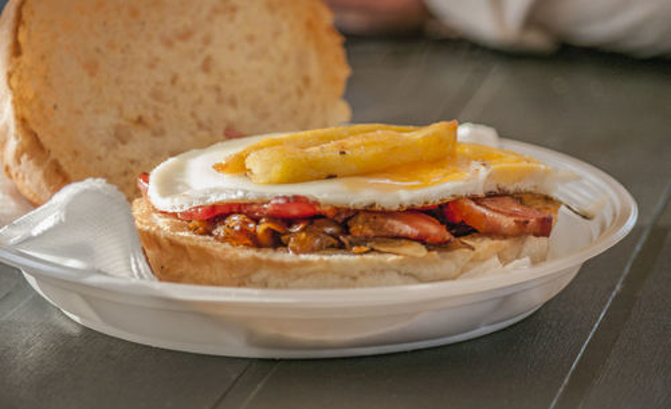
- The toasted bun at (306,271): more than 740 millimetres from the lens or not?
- no
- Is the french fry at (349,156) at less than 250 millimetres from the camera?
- no
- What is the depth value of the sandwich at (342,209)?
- Approximately 356 millimetres.
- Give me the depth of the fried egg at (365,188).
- The depth is 354 millimetres.
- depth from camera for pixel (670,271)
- Estimated at 407 millimetres.
